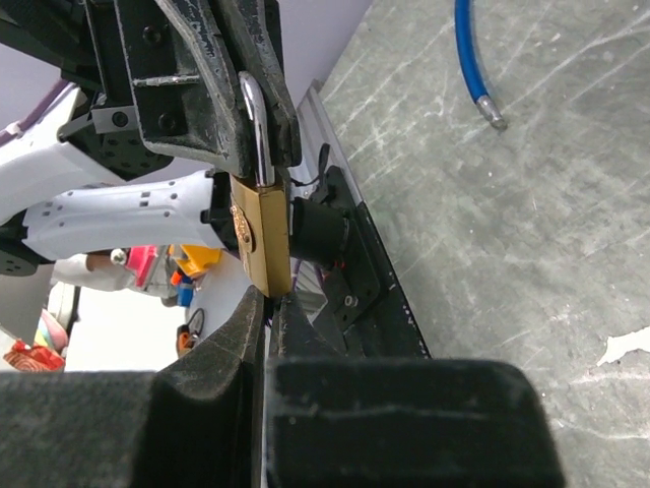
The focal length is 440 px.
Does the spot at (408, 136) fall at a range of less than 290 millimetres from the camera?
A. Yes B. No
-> B
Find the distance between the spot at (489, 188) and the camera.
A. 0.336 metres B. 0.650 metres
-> A
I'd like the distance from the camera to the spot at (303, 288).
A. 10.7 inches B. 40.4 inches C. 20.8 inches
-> C
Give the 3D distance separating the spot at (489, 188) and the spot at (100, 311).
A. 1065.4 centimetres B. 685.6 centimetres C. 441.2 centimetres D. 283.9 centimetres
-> D
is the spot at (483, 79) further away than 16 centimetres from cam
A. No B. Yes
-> B
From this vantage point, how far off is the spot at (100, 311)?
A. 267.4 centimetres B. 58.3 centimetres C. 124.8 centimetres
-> A
